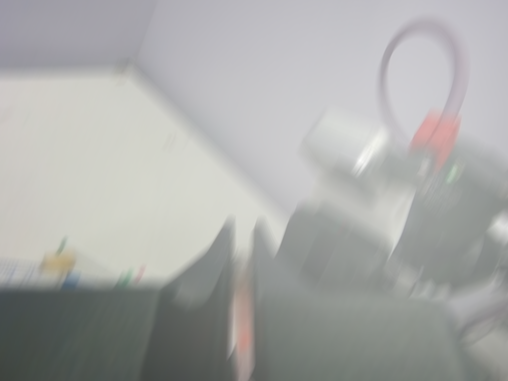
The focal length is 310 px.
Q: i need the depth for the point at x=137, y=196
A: It's about 570 millimetres away.
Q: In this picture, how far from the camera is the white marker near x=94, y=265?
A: 436 millimetres, roughly.
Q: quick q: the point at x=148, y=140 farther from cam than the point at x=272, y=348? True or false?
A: True.
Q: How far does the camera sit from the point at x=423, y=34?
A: I'd estimate 552 millimetres.
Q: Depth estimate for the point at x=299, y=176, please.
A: Close to 756 millimetres.
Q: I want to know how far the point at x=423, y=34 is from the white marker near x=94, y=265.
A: Estimated: 663 millimetres.
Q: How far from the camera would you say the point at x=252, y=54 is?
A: It's roughly 715 millimetres from the lens.
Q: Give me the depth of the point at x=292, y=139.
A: Estimated at 734 millimetres.
